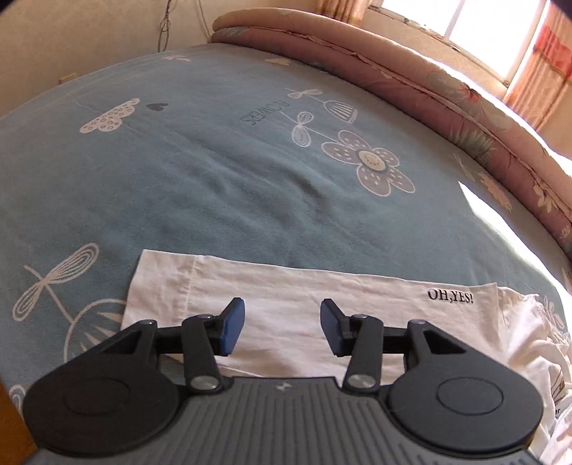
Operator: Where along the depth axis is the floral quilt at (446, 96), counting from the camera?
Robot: 622 millimeters or so.
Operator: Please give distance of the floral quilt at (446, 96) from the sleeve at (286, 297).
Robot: Just about 812 millimeters.
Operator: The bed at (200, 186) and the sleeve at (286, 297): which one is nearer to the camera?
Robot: Closer: the sleeve
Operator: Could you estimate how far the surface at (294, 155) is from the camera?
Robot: 376 millimeters from the camera.
